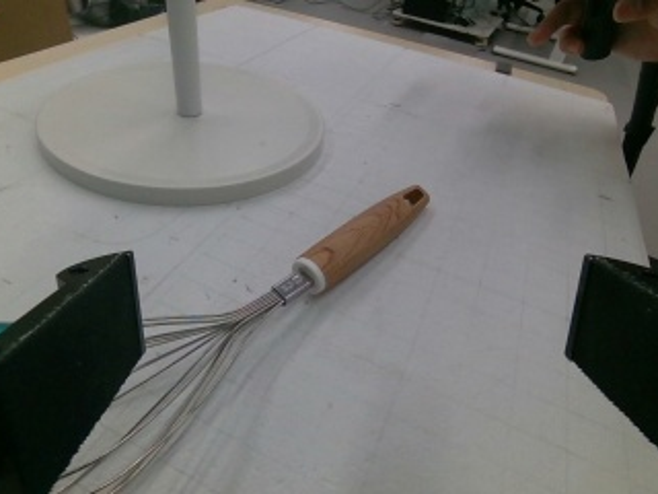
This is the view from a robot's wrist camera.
<question>Give me the range from the camera to the spot at pixel (321, 322). Answer in millimeters. Number only.</question>
<answer>220</answer>
<question>Could you estimate how far the spot at pixel (469, 85) is from the camera? Answer in millimeters. Number only.</question>
<answer>509</answer>
<question>Who is nearer to the camera, the spot at pixel (19, 443) or the spot at pixel (262, 410)?</question>
<answer>spot at pixel (19, 443)</answer>
<question>What's the distance from my viewpoint to the spot at pixel (66, 77)? Answer in millimeters. Number only.</question>
<answer>384</answer>
